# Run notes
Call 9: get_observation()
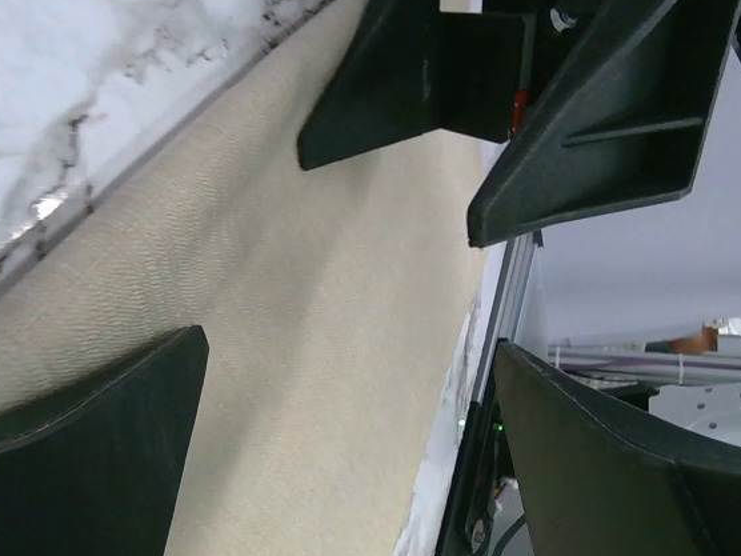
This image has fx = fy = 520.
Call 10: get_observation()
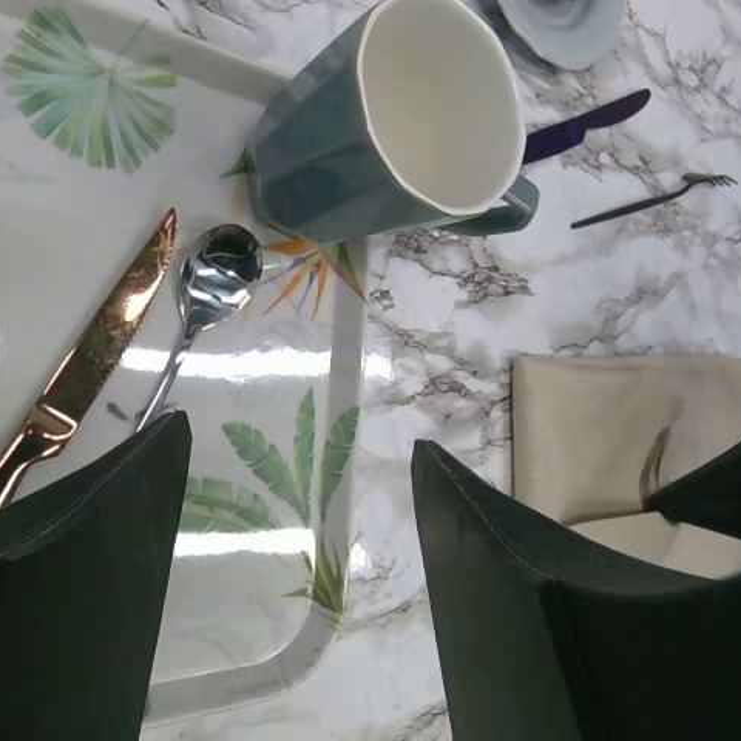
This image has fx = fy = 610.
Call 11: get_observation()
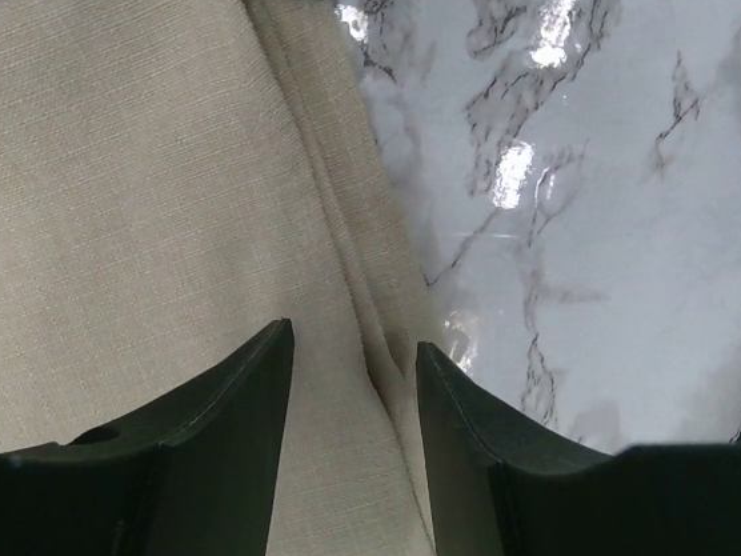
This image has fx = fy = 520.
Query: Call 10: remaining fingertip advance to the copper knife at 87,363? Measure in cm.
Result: That'd be 8.8cm.
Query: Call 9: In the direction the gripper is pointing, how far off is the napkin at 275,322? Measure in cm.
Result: 3.4cm.
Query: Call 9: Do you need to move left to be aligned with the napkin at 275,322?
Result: yes
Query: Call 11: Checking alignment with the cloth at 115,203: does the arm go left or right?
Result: Hmm, left.
